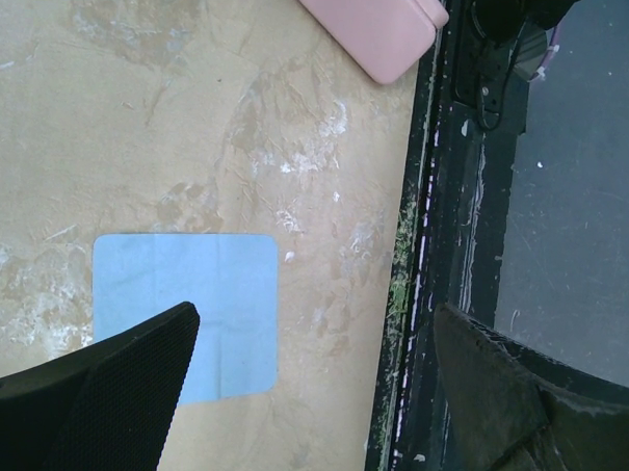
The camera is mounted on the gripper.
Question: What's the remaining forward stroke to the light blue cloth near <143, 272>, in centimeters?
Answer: roughly 11.0 centimeters

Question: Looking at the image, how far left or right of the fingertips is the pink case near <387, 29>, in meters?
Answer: 0.053 meters right

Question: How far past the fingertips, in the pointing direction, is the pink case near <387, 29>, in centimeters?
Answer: roughly 29.6 centimeters

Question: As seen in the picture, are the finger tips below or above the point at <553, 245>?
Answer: below

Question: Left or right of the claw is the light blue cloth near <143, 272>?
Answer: left

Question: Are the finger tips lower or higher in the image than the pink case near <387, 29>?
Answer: lower

